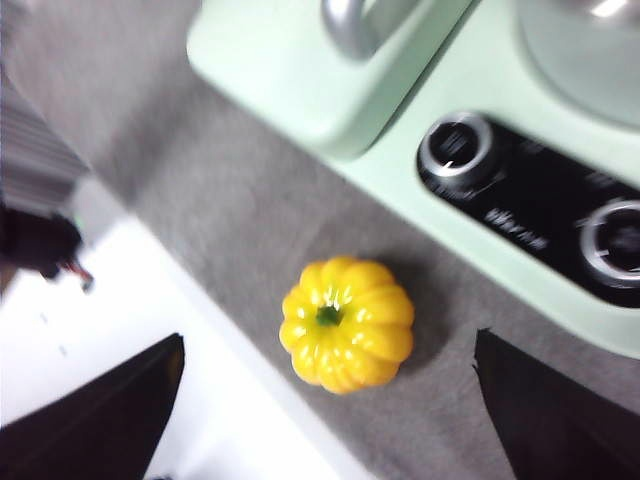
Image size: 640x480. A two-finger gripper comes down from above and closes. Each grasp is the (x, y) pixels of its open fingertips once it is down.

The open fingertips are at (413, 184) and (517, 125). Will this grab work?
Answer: Yes

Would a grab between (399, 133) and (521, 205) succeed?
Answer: Yes

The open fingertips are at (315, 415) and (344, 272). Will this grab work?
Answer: No

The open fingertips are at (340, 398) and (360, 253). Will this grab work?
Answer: Yes

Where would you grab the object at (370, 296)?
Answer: [[344, 399], [361, 253]]

